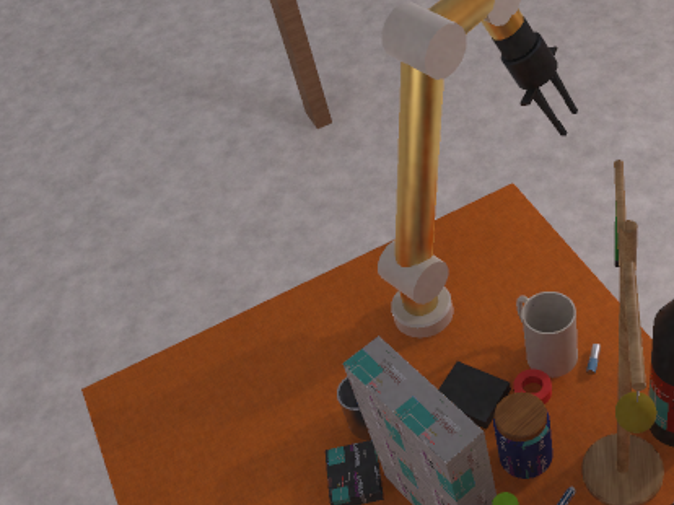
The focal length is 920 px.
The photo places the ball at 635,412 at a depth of 2.8 feet.
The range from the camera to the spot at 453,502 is 3.6 feet.
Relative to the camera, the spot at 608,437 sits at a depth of 4.2 feet.
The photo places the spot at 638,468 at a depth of 4.1 feet.
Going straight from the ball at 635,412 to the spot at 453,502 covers 1.1 feet.
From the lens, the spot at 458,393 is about 4.5 feet away.
